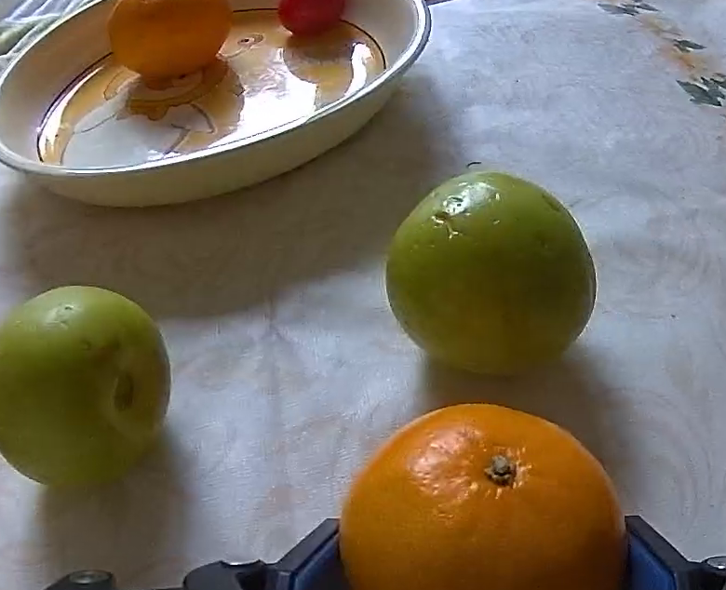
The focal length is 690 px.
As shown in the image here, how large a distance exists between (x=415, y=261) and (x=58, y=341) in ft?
0.289

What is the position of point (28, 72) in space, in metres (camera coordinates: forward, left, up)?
(0.292, 0.162, 0.108)

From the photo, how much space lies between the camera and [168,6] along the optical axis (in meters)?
0.279

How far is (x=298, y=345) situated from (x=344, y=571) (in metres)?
0.089

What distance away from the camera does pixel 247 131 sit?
271mm

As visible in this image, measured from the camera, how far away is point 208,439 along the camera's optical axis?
0.182 metres

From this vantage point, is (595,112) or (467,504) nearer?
(467,504)

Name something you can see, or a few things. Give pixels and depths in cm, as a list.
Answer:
- orange (484,541): 10.7 cm
- table (670,117): 27.5 cm

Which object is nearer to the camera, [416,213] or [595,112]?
[416,213]

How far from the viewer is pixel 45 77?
0.301 m

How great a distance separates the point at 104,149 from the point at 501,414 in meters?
0.216

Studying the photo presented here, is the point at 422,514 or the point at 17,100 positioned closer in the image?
the point at 422,514

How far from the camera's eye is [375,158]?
0.260 metres

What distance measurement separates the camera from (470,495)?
0.112 m

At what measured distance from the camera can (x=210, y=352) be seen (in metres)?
0.203

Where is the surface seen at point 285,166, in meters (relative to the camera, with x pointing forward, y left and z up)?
(0.240, 0.028, 0.045)

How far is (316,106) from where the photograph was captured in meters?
0.279

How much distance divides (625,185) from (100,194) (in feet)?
0.617
